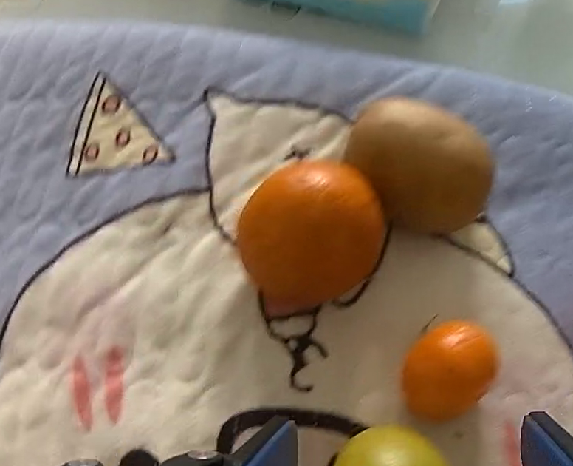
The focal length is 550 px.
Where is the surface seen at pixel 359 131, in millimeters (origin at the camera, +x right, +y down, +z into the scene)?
(30, -42, 226)

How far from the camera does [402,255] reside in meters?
0.241

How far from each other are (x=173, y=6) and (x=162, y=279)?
203 millimetres

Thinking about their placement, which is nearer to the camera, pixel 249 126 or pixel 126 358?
pixel 126 358

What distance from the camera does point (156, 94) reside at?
10.46 inches

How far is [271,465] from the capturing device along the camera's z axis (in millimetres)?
114

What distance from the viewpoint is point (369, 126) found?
22.4cm

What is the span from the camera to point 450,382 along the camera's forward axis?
0.619ft

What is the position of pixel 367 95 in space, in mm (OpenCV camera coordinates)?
(39, -70, 271)

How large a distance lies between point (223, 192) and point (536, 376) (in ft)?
0.533

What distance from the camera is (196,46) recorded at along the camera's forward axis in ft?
0.902

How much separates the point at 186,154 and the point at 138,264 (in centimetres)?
5.6

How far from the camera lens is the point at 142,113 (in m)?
0.263

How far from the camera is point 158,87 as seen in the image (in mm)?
266

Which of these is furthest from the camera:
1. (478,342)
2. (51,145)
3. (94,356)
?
(51,145)

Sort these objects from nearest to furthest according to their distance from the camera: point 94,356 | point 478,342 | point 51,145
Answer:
point 478,342, point 94,356, point 51,145

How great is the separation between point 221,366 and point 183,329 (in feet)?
0.072

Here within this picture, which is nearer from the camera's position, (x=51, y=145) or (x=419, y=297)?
(x=419, y=297)

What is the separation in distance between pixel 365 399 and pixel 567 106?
7.82 inches

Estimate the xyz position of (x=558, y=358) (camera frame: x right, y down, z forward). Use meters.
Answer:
(0.121, 0.056, 0.221)

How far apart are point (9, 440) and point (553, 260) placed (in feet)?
0.855

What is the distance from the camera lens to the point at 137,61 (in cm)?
27.1

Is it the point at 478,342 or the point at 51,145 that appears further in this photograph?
the point at 51,145
